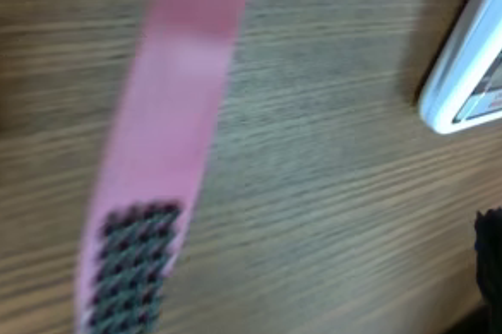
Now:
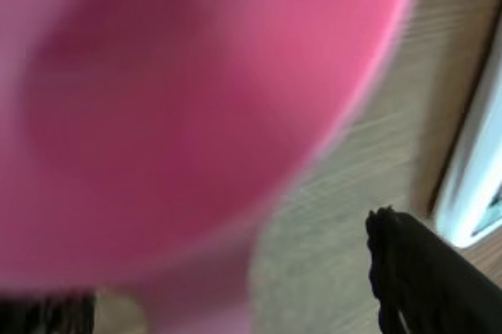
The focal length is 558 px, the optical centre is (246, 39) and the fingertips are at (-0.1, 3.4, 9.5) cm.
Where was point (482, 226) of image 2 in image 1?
[463, 116]
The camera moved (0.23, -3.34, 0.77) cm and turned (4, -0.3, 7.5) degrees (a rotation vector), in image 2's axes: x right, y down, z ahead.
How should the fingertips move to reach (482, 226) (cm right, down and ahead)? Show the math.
Same point in image 1: (463, 116)
Lens distortion: small
Corrected for the turn = (463, 116) rotated by (-4, 0.3, -7.5) degrees = (480, 127)
Disparity in y = 127 − 226 = -99 px
Pixels from centre = 127 − 39 = 88 px
Depth = (focal length × move down − pixels from centre × move ahead) / disparity = (558 × (-3.34) − 88 × 0.77) / (-99) = (-1863.72 − 67.76) / (-99) = -1931.48 / (-99) = 19.5 cm
Right of the camera = (x − centre x) × depth / focal length = (482 − 246) × 19.5 / 558 = 8.2 cm
Down from the camera = (y − centre y) × depth / focal length = (226 − 39) × 19.5 / 558 = 6.5 cm
Offset = (right, down, depth) − fingertips = (8.2, 6.5, 19.5) − (-0.1, 3.4, 9.5) = (8.3, 3.1, 10.0) cm
Between the fingers? no
